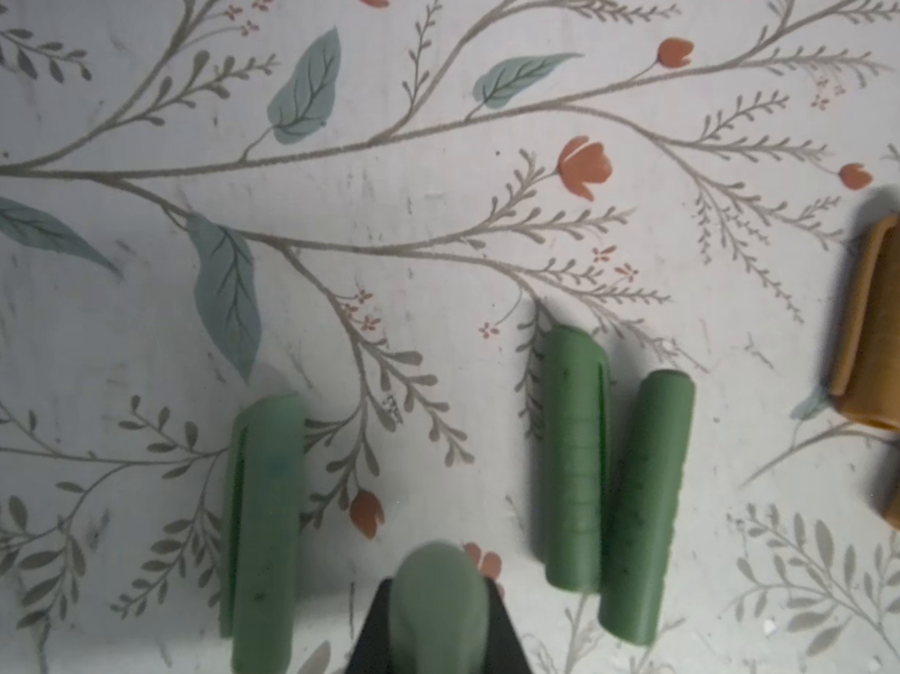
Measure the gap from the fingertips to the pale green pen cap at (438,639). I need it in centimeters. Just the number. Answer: 2.3
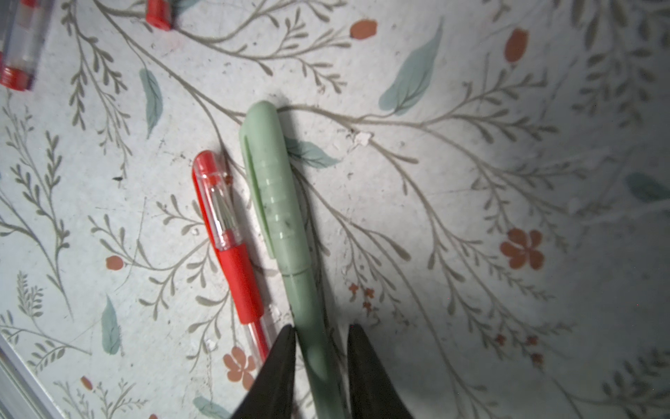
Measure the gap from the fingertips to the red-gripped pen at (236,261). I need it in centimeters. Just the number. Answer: 4.7
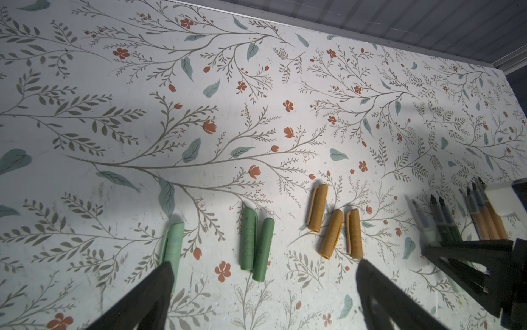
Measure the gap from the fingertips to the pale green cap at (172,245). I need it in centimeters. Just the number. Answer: 11.5
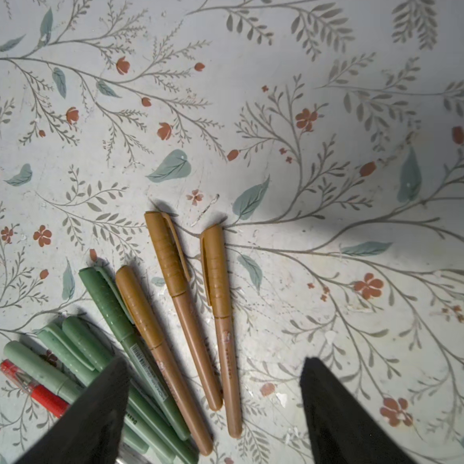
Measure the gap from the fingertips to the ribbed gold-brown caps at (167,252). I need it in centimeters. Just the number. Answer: 10.1
